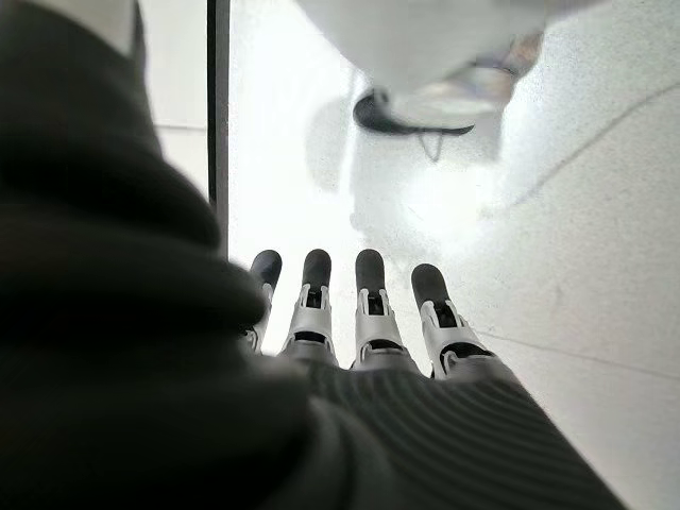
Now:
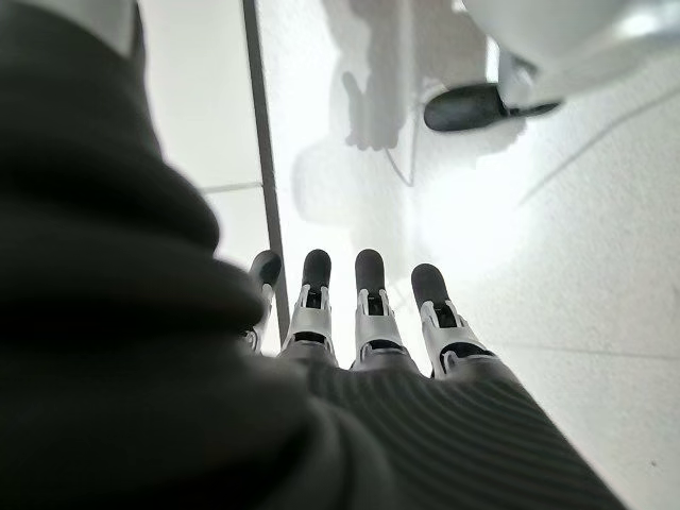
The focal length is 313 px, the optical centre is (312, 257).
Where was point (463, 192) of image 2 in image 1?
[408, 185]
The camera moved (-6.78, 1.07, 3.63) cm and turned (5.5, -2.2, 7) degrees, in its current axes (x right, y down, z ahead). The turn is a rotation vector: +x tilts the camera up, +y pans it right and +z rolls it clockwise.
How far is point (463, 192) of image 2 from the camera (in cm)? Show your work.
Match in image 1: (408, 185)
Lens distortion: small
Without the rotation = (408, 185) rotated by (-5.5, 2.2, -7) degrees = (412, 204)
Parallax in x = 412 - 463 = -51 px
Pixels from centre = 412 - 312 = 100 px
Depth = (focal length * move right - pixels from centre * move ahead) / parallax = (313 * (-6.78) - 100 * 3.63) / (-51) = (-2122.14 - 363) / (-51) = -2485.14 / (-51) = 48.7 cm
